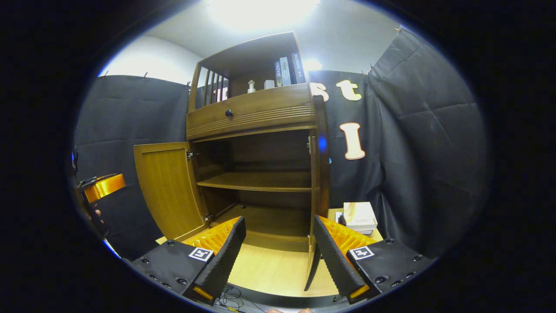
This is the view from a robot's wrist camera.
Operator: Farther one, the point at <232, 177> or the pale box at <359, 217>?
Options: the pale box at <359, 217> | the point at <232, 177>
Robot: the point at <232, 177>
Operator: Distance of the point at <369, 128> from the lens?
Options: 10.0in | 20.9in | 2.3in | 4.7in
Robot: 20.9in
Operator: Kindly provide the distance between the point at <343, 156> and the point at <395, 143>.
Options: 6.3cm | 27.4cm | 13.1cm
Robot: 27.4cm
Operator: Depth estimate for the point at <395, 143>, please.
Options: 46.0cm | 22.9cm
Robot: 46.0cm
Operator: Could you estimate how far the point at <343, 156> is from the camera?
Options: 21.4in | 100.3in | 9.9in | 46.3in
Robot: 21.4in
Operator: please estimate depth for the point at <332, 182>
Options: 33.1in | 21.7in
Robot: 21.7in
